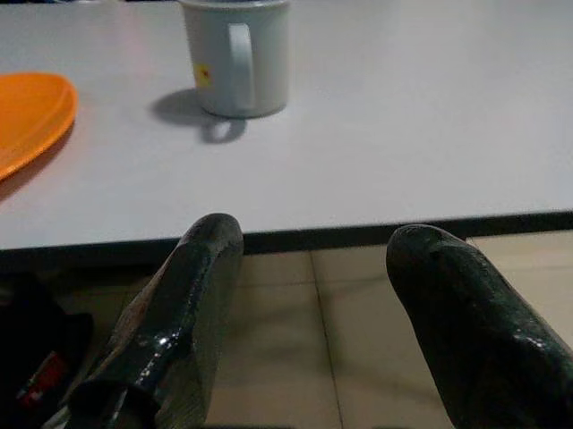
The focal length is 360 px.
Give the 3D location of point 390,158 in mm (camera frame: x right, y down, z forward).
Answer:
(68, -33, 241)

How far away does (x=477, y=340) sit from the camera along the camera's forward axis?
62 millimetres

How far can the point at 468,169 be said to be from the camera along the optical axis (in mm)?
231

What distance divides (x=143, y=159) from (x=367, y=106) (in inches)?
7.12

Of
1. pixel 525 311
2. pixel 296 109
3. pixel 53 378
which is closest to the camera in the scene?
pixel 525 311

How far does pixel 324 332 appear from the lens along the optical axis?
0.931 meters

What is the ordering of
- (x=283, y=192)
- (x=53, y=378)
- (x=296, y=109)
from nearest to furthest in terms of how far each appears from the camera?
(x=283, y=192)
(x=296, y=109)
(x=53, y=378)

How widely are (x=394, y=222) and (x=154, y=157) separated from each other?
16.2 centimetres

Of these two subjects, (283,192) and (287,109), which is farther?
(287,109)

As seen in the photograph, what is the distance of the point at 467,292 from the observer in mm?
65

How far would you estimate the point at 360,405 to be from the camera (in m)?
0.802

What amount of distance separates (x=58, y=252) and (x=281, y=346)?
79.5 cm

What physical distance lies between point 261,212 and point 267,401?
0.746m

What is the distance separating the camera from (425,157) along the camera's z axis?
241mm

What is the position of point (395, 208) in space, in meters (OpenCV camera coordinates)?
(0.060, 0.000, 0.204)

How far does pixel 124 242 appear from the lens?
187 mm

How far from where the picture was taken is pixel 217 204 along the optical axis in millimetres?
207

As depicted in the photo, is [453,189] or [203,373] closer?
[203,373]

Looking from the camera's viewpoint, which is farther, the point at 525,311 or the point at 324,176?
the point at 324,176

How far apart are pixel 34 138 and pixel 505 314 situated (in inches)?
11.59

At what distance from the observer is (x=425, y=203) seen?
0.679 feet

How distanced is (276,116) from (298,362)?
0.737 metres

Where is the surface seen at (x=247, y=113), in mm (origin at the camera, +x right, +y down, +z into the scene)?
(-33, -76, 288)
